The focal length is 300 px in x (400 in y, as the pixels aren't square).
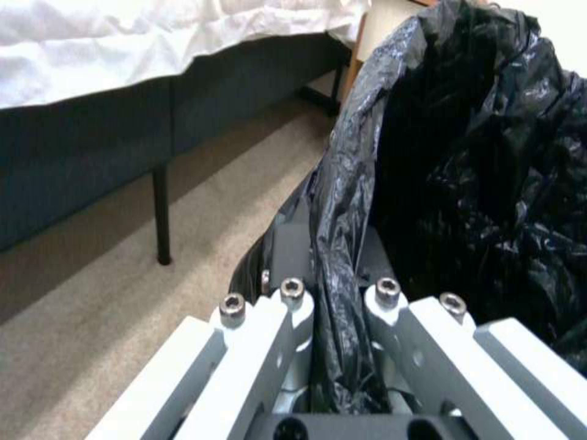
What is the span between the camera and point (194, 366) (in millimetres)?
72

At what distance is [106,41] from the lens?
0.924 ft

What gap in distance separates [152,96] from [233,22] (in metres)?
0.144

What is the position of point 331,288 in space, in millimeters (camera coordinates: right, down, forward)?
(12, 16, 93)

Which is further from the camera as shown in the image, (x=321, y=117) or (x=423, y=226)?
(x=321, y=117)

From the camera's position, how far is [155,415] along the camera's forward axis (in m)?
0.061

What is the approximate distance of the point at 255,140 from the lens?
40.81 inches

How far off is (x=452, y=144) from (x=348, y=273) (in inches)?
5.19

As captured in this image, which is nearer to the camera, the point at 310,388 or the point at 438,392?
the point at 438,392

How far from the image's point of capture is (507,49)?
0.160 m

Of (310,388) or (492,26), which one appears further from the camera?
(492,26)

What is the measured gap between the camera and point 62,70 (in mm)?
263

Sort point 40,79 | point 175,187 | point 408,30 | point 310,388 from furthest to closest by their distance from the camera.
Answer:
1. point 175,187
2. point 40,79
3. point 408,30
4. point 310,388

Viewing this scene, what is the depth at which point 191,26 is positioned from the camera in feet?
1.180

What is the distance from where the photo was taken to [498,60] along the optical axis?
163 millimetres

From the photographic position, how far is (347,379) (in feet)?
0.276

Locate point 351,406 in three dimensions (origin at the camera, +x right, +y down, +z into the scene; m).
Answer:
(0.017, 0.039, 0.083)

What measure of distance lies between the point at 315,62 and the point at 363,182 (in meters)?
0.834

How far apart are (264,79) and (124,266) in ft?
1.339

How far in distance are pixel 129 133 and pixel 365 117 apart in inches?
14.94

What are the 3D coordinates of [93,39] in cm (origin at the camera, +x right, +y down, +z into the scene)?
(-18.1, -12.4, 27.1)

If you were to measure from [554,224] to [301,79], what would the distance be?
2.402 ft

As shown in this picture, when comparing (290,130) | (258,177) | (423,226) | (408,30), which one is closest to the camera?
(408,30)
